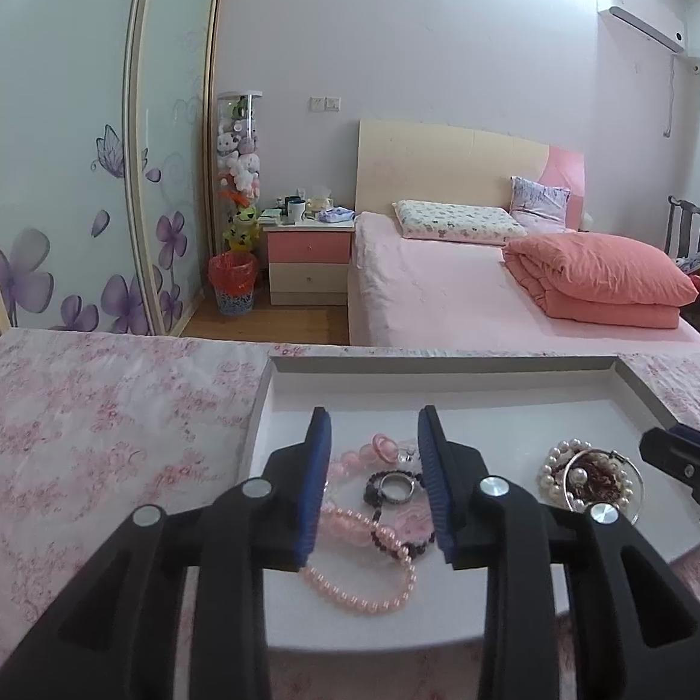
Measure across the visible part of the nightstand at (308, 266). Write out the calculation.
Physical size ~ 46.2 cm
Opposite edges: (308, 219), (308, 304)
Size in pixels = 304 - 219 = 85 px
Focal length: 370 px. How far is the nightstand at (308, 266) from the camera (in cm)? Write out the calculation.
Depth = focal length * physical size / size in pixels = 370 * 46.2 / 85 = 201.1 cm
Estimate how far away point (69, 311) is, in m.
0.85
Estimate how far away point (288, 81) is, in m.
1.73
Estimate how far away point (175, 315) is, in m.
1.63
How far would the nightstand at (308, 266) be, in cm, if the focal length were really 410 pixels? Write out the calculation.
Depth = focal length * physical size / size in pixels = 410 * 46.2 / 85 = 222.8 cm
